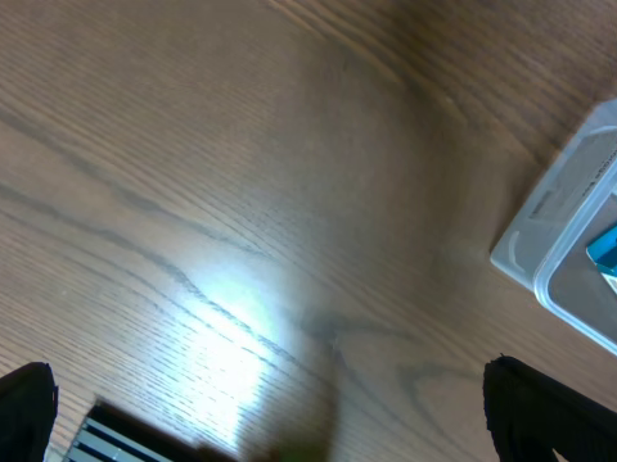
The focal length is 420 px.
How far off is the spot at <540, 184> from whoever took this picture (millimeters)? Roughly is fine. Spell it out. Three hundred sixty-four millimetres.
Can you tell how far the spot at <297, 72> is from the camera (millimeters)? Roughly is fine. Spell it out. Three hundred forty-eight millimetres.
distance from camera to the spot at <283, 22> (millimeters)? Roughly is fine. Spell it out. Three hundred forty-two millimetres.
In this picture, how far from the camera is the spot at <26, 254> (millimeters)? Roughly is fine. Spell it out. Three hundred fifty-nine millimetres.
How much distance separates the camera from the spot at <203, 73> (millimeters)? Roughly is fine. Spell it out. Three hundred forty-five millimetres.
